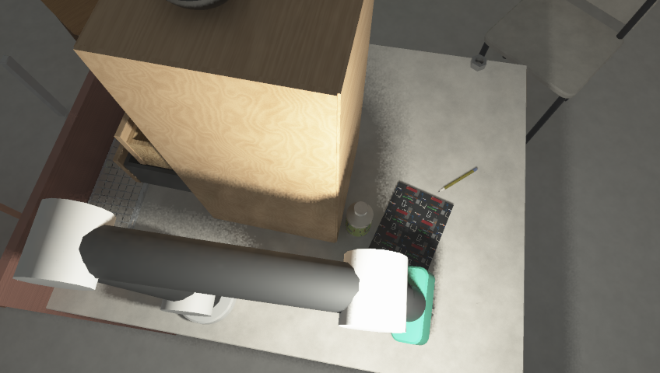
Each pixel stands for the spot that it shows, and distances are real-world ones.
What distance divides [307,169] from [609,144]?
6.694 ft

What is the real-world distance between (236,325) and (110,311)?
29.1 centimetres

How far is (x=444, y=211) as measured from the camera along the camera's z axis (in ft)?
3.46

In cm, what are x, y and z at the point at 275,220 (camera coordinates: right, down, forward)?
(-12.1, 7.6, 96.5)

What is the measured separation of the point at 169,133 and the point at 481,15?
227.7cm

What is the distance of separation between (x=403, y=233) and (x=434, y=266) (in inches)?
4.10

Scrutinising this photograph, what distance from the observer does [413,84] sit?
1.21 meters

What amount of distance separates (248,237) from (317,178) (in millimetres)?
423

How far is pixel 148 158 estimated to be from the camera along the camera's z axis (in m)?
0.81

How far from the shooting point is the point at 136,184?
3.553 feet

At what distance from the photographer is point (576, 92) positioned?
170.3 centimetres

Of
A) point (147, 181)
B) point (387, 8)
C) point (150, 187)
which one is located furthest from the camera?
point (387, 8)

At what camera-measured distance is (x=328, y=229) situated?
37.17 inches

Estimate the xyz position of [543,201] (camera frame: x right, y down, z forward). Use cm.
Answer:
(99.7, 7.1, 201.8)

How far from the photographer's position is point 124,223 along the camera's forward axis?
3.428 ft

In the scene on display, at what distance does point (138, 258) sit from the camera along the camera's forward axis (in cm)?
58.0

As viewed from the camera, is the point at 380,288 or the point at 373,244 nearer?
the point at 380,288

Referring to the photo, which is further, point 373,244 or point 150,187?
point 150,187

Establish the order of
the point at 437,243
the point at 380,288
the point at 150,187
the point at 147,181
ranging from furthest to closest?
the point at 150,187 > the point at 437,243 > the point at 147,181 > the point at 380,288

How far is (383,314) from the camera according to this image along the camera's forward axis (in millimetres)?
591

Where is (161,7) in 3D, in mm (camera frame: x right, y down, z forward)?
(-200, -213, 514)

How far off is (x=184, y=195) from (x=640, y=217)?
2007 mm

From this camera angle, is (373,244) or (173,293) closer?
(173,293)
